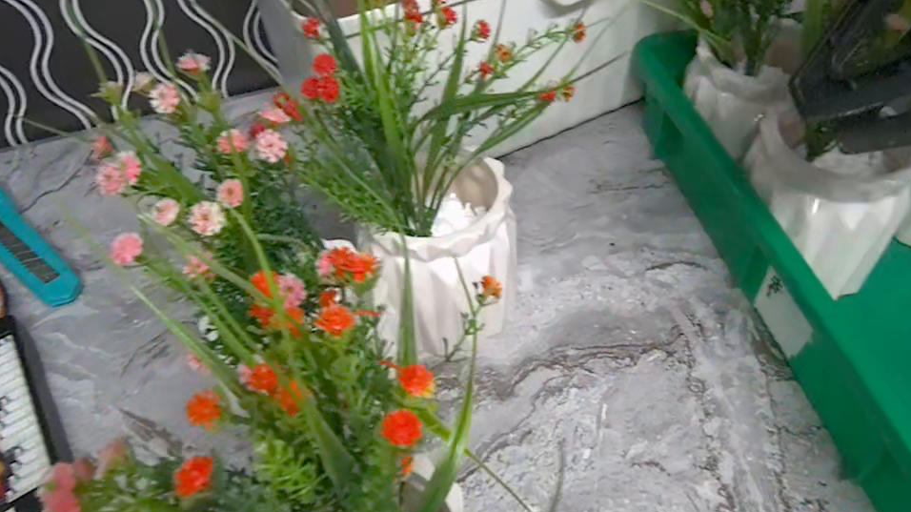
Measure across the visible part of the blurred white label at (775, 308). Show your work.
Actual size ~ 4.3 cm
Opposite edges: (760, 285), (803, 350)
Apparent size = sqrt((803 - 760)**2 + (350 - 285)**2) = 78 px
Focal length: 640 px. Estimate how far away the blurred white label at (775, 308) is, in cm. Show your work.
Depth = focal length * actual size / apparent size = 640 * 4.3 / 78 = 35.3 cm
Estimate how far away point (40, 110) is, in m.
0.521
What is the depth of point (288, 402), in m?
0.163
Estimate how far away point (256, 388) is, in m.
0.166
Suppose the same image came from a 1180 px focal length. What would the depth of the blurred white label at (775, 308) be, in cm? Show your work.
Depth = focal length * actual size / apparent size = 1180 * 4.3 / 78 = 65.1 cm
